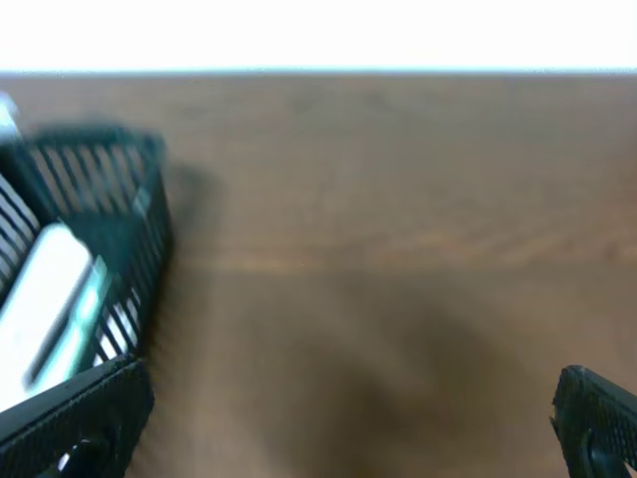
<question>How far is the black basket at pixel (74, 177) laterally from where the fingertips are? Answer in a sentence.</question>
<answer>Lining my fingers up with the black basket at pixel (74, 177) takes a sideways move of 22.2 centimeters to the left.</answer>
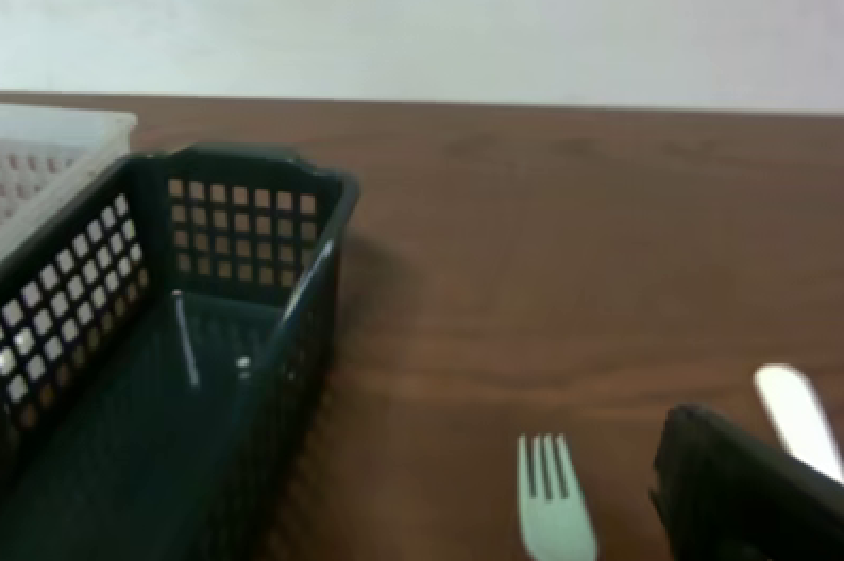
<question>How far is the fork at pixel (558, 530) laterally from where the fingertips are? Answer in a sentence.</question>
<answer>Lining my fingers up with the fork at pixel (558, 530) takes a sideways move of 8.7 centimeters to the right.</answer>
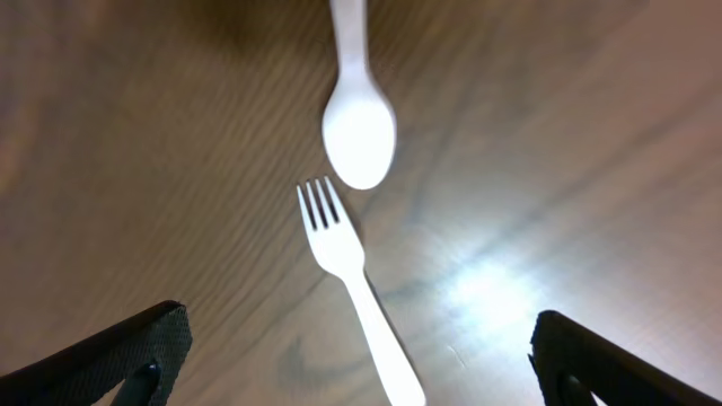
<question>How far is the fork at pixel (336, 248) laterally from where the fingertips are? Answer in a sentence.</question>
<answer>Lining my fingers up with the fork at pixel (336, 248) takes a sideways move of 1.1 centimeters to the left.</answer>
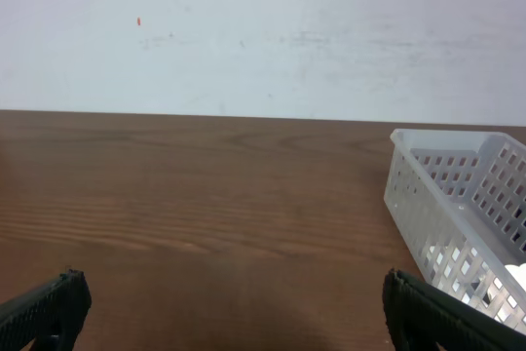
<question>How far is the white basket at pixel (462, 198) laterally from where the fingertips are? Answer in a sentence.</question>
<answer>Lining my fingers up with the white basket at pixel (462, 198) takes a sideways move of 28.1 centimeters to the right.</answer>
